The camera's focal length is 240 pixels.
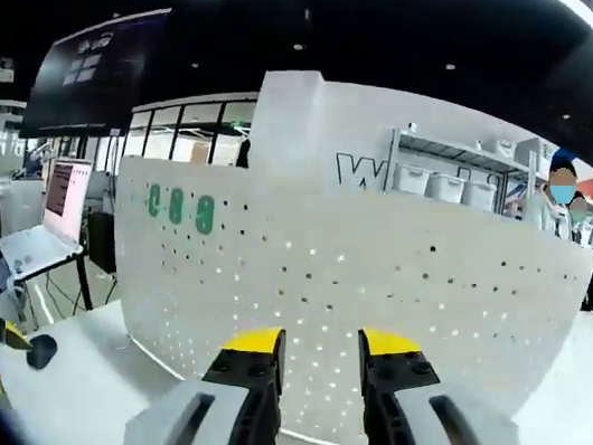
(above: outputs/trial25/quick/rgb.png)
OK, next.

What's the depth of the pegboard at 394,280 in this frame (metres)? The pegboard at 394,280 sits about 0.190 m away.
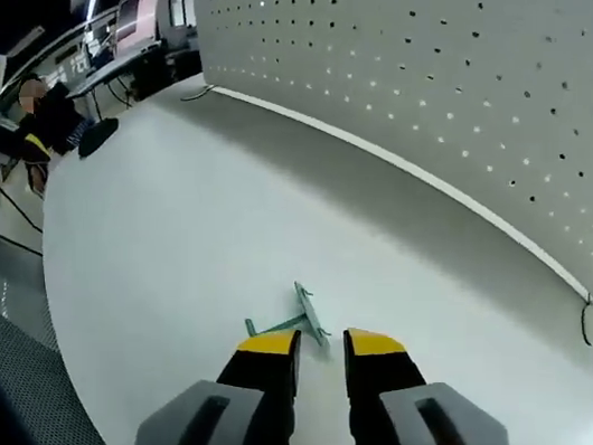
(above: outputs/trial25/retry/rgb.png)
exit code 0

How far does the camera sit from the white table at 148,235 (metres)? It's 0.179 m away.
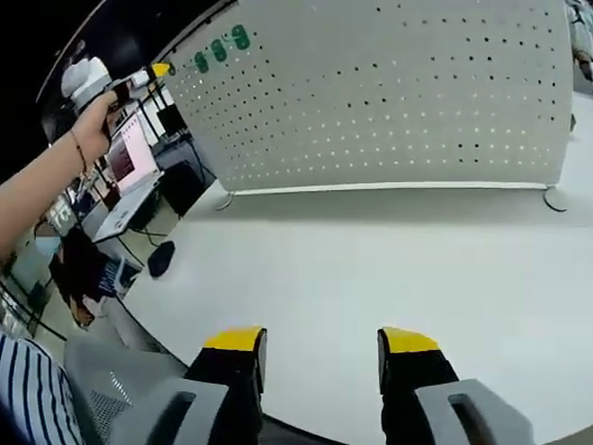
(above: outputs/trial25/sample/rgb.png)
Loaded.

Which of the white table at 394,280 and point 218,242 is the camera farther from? Point 218,242, I'd say.
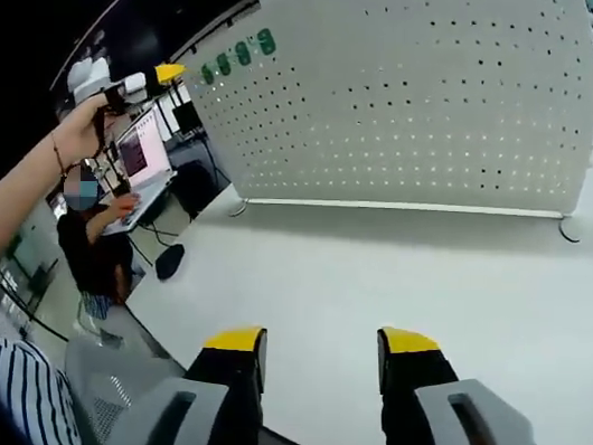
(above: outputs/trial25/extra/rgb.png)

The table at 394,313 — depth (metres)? It's about 0.240 m away.
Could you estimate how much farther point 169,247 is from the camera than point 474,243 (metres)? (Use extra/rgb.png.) Around 0.256 m, I think.
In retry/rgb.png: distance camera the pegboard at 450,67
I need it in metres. Looks like 0.123 m.
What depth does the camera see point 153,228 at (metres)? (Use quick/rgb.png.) Around 0.291 m.
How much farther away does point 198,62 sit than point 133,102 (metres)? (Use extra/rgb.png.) Around 0.088 m deeper.
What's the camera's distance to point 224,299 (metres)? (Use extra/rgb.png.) It's 0.358 m away.
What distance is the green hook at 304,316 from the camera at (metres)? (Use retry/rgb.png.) Around 0.136 m.
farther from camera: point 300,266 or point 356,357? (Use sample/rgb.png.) It would be point 300,266.
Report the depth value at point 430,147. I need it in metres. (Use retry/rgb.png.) Maybe 0.183 m.
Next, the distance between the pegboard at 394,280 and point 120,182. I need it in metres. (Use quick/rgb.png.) Looks like 0.433 m.
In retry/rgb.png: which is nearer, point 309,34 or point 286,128 Point 309,34 is closest.
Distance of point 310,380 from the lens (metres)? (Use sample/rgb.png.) It's about 0.205 m away.
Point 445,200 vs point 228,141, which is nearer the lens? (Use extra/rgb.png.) Point 445,200.
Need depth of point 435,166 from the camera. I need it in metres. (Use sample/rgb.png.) The camera is 0.308 m from point 435,166.
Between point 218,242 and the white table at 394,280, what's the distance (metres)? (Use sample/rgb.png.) It's about 0.342 m.
